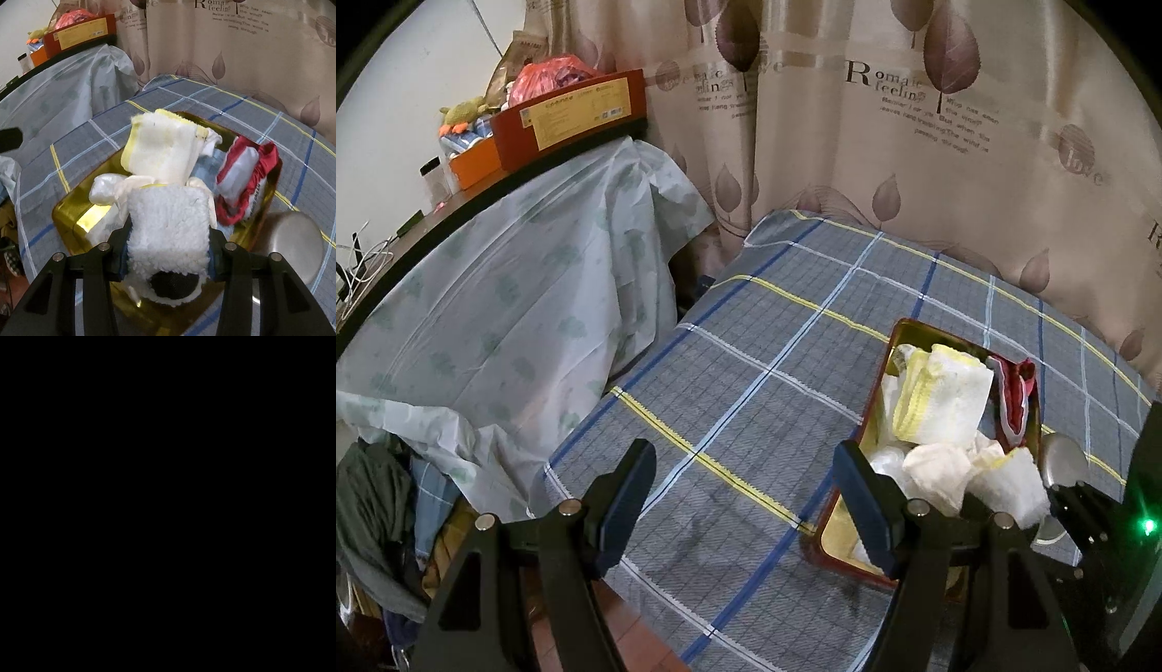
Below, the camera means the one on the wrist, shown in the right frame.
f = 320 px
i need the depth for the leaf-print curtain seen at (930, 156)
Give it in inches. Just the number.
13.3
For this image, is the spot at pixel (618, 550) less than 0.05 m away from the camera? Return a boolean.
false
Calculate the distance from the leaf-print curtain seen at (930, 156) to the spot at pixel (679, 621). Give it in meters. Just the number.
0.608
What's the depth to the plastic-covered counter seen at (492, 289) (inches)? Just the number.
18.0
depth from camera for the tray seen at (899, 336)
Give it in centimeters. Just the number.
28.5
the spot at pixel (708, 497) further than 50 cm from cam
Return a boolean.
false
